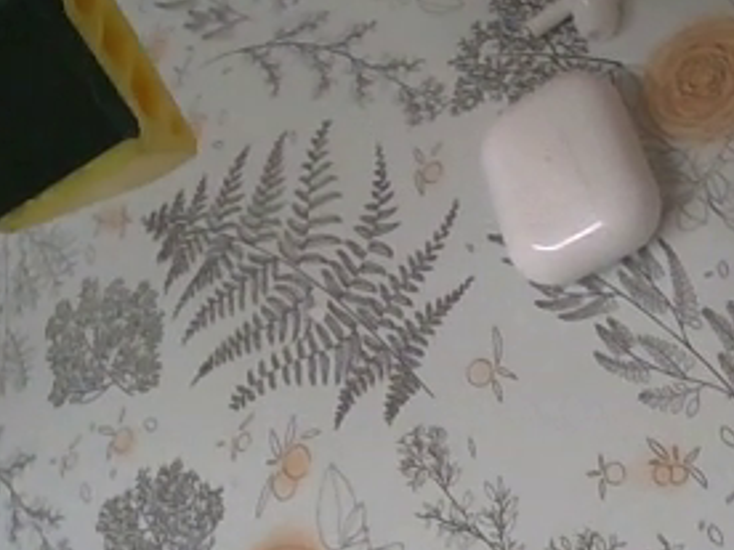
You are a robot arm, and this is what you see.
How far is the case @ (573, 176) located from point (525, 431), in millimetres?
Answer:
70
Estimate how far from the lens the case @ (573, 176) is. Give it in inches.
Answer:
10.8
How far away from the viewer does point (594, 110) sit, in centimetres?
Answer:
27.9
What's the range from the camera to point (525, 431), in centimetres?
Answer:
27.6
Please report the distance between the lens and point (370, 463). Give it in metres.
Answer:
0.303
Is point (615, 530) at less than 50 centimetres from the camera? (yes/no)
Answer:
Yes
